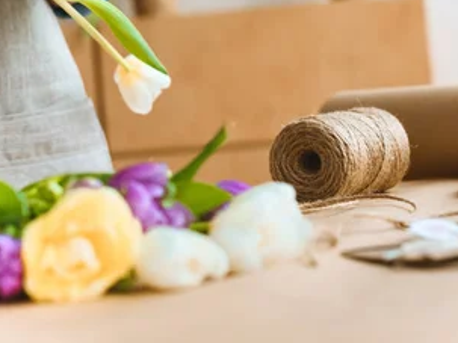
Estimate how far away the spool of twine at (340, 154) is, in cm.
89.4
